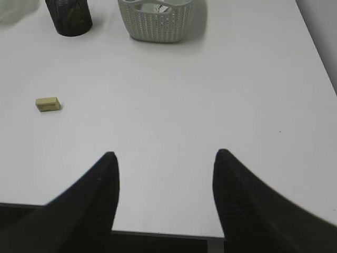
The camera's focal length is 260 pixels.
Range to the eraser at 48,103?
408 mm
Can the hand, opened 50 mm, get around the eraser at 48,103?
yes
